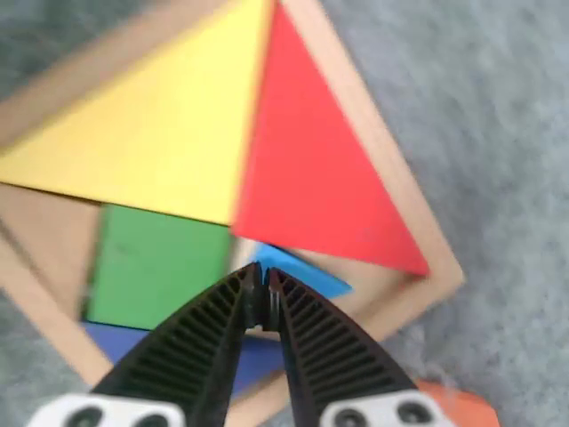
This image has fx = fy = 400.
Prompt: Depth of the red triangle at pixel (311, 187) from the viewer?
A) 126mm
B) 78mm
Response: A)

Prompt: Guess how far the green square at pixel (156, 268) is from the lens.
A) 64mm
B) 120mm
C) 18mm
D) 34mm
Response: B)

Prompt: Give me the range from the camera to the surface at (159, 411).
A) 314mm
B) 34mm
C) 150mm
D) 72mm
Response: D)

Prompt: Straight-line distance, the red triangle at pixel (311, 187) to the surface at (389, 333)?
A) 64mm
B) 99mm
Response: A)

